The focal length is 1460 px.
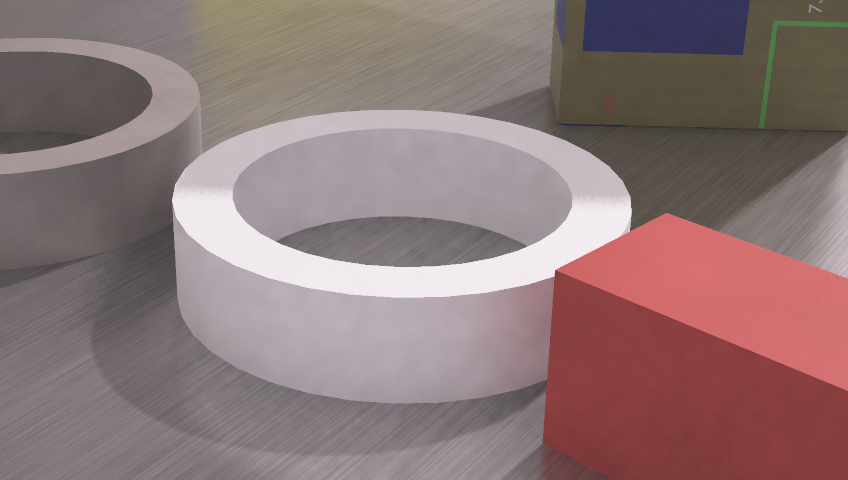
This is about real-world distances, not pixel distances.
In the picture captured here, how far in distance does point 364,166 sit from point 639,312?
0.13 m

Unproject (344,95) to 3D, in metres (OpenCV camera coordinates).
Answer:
(-0.025, -0.045, 0.451)

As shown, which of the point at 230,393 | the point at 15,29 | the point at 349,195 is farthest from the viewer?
the point at 15,29

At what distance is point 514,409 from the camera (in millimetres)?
291

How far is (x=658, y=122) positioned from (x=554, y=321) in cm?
17.6

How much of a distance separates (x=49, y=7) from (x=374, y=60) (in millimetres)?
112

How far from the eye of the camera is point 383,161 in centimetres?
36.5

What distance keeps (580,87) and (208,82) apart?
0.12 m

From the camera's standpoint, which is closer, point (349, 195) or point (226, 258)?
point (226, 258)

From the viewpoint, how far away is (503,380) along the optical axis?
29.5 centimetres

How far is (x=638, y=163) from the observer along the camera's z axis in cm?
40.7

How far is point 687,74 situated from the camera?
42.5cm

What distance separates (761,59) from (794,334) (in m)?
0.19

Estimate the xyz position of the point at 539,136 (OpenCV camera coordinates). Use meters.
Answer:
(0.028, -0.025, 0.359)

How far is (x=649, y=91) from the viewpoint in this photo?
427 mm

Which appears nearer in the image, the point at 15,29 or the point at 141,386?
the point at 141,386

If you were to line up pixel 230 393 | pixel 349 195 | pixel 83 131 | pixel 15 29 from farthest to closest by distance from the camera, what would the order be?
1. pixel 15 29
2. pixel 83 131
3. pixel 349 195
4. pixel 230 393

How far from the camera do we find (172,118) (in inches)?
14.32

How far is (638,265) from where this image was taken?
267mm

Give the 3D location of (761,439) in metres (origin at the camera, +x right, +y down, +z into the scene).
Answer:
(0.056, 0.033, 0.243)

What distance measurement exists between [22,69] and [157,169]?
7.9 centimetres

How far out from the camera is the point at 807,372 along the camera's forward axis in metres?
0.23
